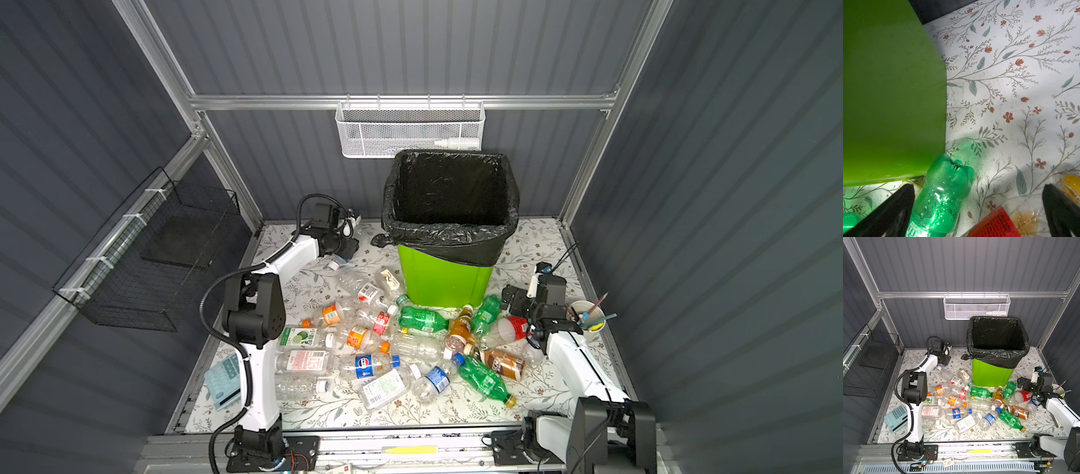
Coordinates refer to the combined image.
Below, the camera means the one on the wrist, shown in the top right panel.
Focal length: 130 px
From the jaws, how far left or right is the green bottle at column 943, row 194? Use cm. No need to be exact. Leave out the unit. Use signs: + is right. -4
Find the gripper displacement, left-right and up-down in the camera view, that aligns it with the red-labelled bottle at column 995, row 223. Use cm. No need to be exact. Leave out the unit. Use signs: + is right and up. (2, -5)
how far is the green bottle at column 943, row 194 off the gripper line vertically in the hand cam
Use cm. No need to be exact. Leave out the unit. Use signs: + is up. -6
How far ahead, along the approach direction, is the green bottle at column 943, row 194 from the gripper fingers? Use cm. No need to be exact. Leave out the unit. 4
